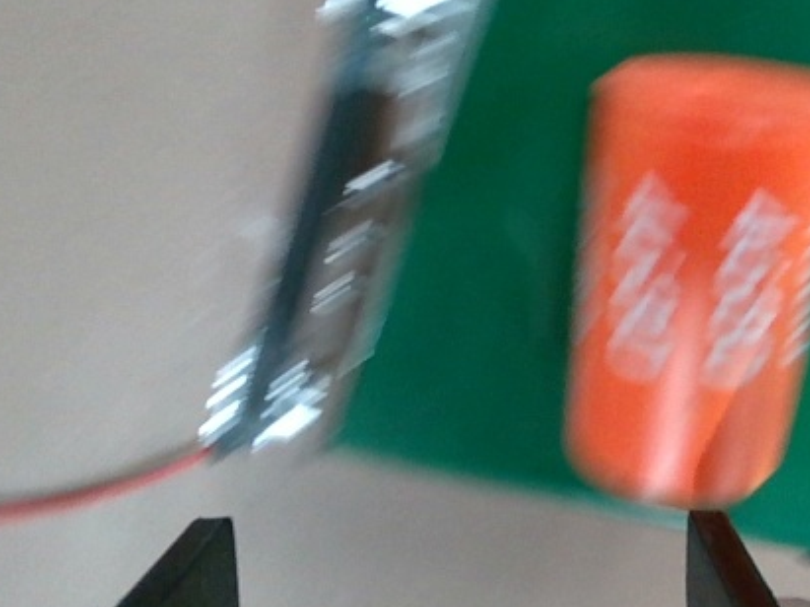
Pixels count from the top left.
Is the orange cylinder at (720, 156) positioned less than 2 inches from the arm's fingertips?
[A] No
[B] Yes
A
